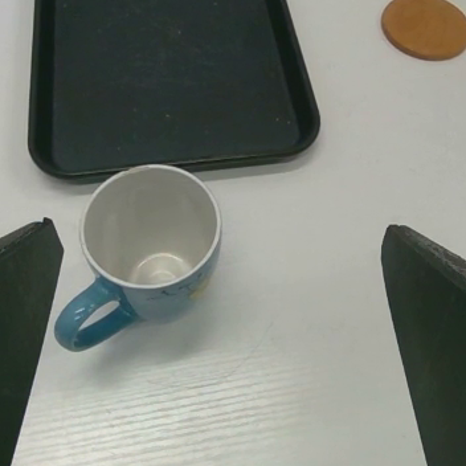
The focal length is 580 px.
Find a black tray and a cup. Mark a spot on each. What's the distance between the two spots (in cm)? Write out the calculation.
Black tray: pixel (172, 85), depth ≈ 52.6 cm
Cup: pixel (152, 217), depth ≈ 39.1 cm
Difference across the image ≈ 11.0 cm
Depth difference = 52.6 - 39.1 = 13.5 cm
Distance = sqrt(difference across the image^2 + depth difference^2) = sqrt(11.0^2 + 13.5^2) = 17.4 cm
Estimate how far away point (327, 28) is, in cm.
57.4
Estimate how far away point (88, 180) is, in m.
0.467
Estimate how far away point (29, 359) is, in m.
0.127
